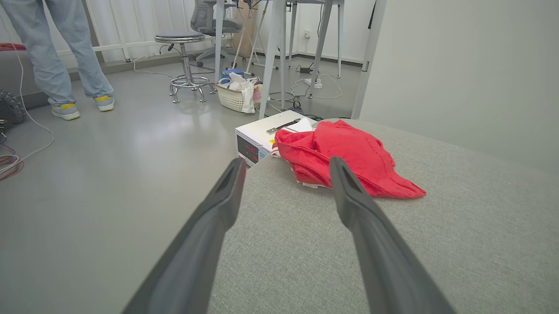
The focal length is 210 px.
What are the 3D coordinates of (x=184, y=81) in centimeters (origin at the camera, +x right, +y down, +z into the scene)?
(-73.3, -53.0, 164.0)

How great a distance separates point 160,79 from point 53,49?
3.326 ft

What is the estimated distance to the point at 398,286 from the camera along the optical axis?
0.168 ft

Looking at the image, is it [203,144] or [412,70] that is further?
[203,144]

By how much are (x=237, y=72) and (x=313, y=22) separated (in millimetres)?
2003

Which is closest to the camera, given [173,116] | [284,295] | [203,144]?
[284,295]

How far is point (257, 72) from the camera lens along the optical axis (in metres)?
2.45

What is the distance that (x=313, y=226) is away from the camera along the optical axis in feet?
0.87

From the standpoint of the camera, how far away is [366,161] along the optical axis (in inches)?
12.88

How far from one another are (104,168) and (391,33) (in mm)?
1225

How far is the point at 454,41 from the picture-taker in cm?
53.8

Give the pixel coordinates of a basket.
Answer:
(236, 93)

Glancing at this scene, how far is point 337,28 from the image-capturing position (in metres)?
2.80

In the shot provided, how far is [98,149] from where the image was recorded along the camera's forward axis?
104.5 centimetres

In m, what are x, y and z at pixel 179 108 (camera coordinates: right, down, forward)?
(-0.709, -0.298, 1.512)

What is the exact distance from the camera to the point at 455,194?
30.0 cm

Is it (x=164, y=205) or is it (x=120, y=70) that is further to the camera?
(x=120, y=70)

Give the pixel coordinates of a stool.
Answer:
[183,66]

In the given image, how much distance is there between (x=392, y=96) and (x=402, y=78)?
6.5 cm
